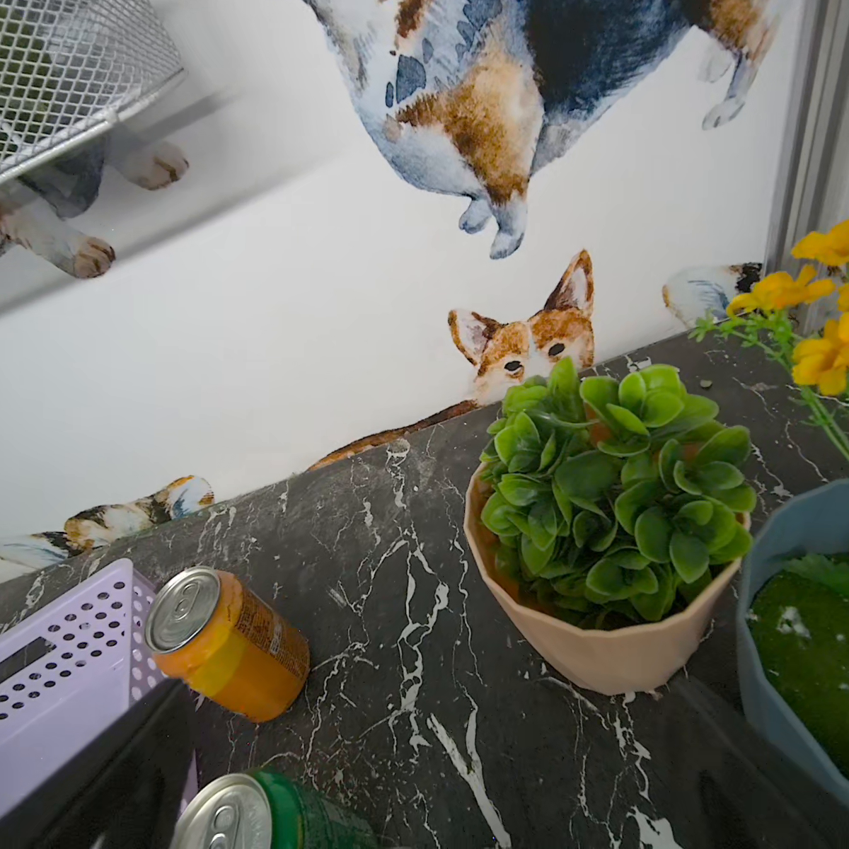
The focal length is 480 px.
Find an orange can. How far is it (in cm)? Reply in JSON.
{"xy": [216, 638], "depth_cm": 29.5}
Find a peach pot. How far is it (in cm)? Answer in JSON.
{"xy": [617, 661], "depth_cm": 22.8}
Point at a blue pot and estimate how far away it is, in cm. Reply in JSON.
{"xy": [839, 528], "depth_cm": 22.2}
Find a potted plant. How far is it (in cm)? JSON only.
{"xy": [613, 499], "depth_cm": 21.6}
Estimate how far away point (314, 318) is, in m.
0.45
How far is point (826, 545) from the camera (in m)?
0.23
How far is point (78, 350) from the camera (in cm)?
44.8
